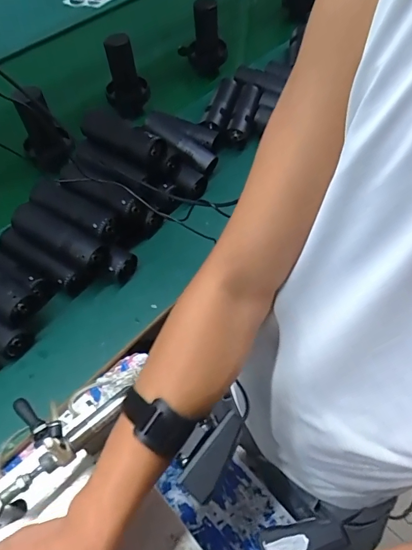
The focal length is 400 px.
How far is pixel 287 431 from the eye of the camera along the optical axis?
1.323ft

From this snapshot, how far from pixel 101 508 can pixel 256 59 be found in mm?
1070

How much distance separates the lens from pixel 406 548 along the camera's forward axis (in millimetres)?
302

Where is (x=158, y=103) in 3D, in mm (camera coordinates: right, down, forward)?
(-108, -393, 917)

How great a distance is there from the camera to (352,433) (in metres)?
0.329

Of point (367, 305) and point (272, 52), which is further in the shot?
point (272, 52)

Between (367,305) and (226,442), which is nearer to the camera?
(367,305)

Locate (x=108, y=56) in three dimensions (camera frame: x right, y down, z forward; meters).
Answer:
(-0.198, -0.443, 0.812)

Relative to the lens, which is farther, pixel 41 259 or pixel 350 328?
pixel 41 259

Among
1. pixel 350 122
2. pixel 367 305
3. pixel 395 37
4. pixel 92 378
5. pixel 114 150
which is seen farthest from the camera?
pixel 114 150

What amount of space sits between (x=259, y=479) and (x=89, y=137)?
632mm

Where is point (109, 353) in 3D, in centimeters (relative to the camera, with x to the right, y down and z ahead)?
(-15.5, 12.5, 63.9)

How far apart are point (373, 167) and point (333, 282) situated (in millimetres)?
89

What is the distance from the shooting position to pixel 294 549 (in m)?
0.316

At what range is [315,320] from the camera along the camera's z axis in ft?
1.007

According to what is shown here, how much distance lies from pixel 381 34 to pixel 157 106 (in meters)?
0.781

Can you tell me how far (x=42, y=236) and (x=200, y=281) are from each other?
0.407 metres

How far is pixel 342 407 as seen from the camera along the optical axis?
1.069ft

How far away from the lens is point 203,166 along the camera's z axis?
78.3 centimetres

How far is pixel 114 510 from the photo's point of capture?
29.7 centimetres

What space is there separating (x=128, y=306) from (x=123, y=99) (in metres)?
0.522

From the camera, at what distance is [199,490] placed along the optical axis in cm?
31.1

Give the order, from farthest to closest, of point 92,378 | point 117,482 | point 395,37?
1. point 92,378
2. point 117,482
3. point 395,37
